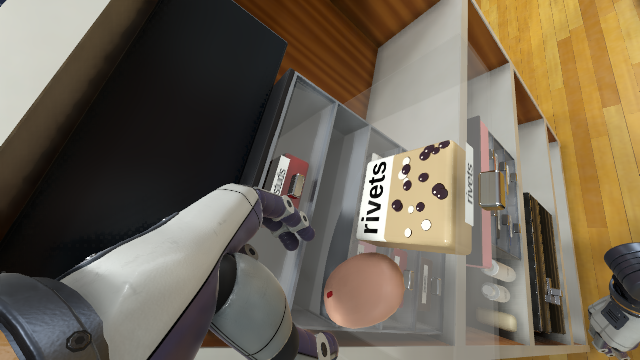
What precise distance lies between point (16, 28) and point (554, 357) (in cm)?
168.3

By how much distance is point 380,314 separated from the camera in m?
0.200

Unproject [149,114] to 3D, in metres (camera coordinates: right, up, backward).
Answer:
(-0.173, 0.066, -0.235)

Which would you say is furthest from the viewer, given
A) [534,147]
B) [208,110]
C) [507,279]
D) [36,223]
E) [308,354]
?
[534,147]

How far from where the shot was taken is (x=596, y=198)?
3.458 ft

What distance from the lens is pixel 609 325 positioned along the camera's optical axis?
0.431m

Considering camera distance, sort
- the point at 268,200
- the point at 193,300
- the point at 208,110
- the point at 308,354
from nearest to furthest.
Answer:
the point at 193,300 < the point at 308,354 < the point at 268,200 < the point at 208,110

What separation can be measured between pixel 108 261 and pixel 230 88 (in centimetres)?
26.7

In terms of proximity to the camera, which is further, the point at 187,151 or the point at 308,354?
the point at 187,151

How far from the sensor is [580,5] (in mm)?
1386

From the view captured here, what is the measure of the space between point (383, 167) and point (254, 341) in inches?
7.60

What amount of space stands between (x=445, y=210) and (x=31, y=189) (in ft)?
1.126

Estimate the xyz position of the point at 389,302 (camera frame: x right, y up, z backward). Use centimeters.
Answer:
(5.9, -10.4, -19.7)

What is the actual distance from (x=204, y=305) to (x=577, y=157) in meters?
1.711

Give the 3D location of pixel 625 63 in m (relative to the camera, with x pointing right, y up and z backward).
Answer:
(1.500, 0.572, -1.139)

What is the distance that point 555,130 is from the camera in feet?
4.146

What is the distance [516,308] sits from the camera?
23.85 inches

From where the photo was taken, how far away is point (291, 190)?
0.256 meters

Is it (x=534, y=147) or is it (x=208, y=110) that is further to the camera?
(x=534, y=147)

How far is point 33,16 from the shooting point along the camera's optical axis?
151mm

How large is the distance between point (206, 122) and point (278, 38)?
176 mm

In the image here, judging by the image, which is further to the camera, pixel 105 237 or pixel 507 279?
pixel 507 279

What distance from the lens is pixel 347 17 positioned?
832mm
